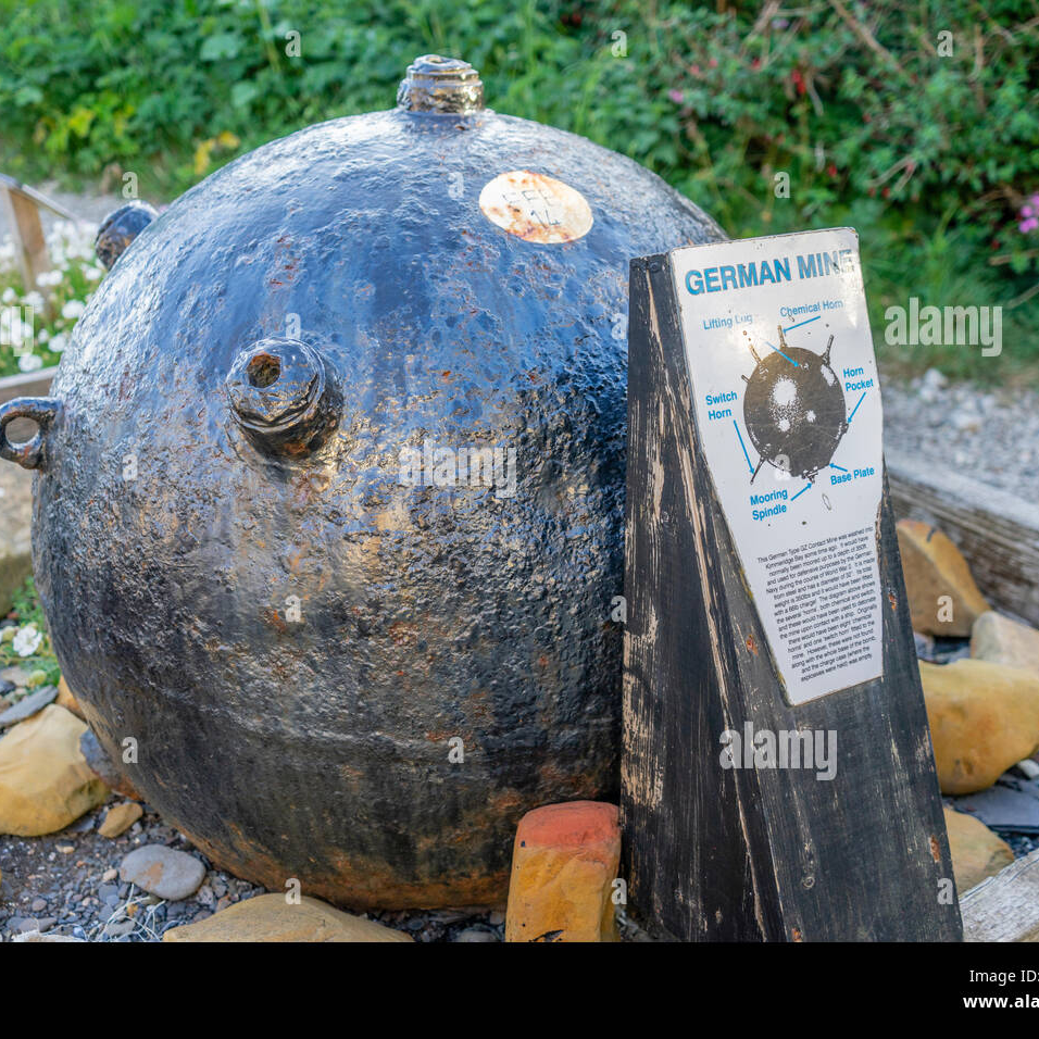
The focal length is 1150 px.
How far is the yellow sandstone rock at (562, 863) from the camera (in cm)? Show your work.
Endpoints: (564, 802), (564, 941)
Real size ≈ 24.5 cm
Size in the image = 941 - 802 = 139 px
Depth = focal length · real size / size in the image = 1150 · 24.5 / 139 = 202.7 cm
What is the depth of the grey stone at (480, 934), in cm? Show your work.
Endpoints: (454, 939), (500, 939)
Real size ≈ 9.5 cm
Size in the image = 500 - 454 = 46 px
Depth = focal length · real size / size in the image = 1150 · 9.5 / 46 = 237.5 cm
